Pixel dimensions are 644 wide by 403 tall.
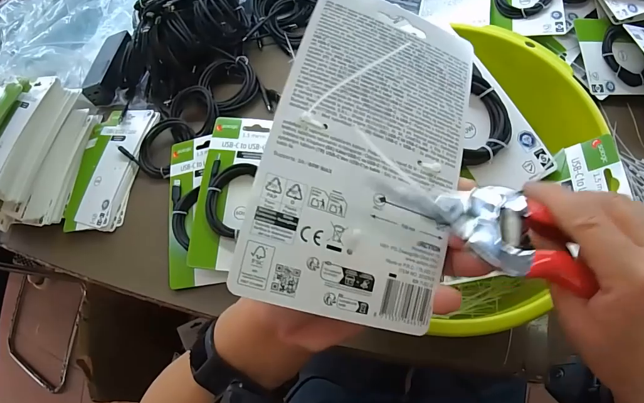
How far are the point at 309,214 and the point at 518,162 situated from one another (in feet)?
0.62

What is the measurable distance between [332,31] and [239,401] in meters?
0.21

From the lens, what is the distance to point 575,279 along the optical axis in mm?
142

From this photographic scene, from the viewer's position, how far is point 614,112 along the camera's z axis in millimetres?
363

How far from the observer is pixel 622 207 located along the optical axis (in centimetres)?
13.6

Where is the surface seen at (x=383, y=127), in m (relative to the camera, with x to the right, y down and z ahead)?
(0.030, -0.037, 0.190)

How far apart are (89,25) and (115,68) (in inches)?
9.14

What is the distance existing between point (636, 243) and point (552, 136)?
22.1cm

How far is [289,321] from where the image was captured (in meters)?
0.20

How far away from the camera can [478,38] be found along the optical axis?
1.032 feet

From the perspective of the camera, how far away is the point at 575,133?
0.957 ft

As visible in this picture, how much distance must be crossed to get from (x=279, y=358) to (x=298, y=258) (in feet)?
0.26

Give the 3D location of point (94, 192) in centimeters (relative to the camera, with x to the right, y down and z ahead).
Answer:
(-31.6, -2.0, 46.7)

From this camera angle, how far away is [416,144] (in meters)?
0.19

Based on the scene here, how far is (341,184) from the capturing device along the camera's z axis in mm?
178

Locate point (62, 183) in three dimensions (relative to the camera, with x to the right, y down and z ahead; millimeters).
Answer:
(-381, -37, 472)

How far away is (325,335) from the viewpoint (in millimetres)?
202

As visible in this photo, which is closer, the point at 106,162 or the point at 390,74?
the point at 390,74

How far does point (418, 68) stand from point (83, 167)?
51.2 centimetres
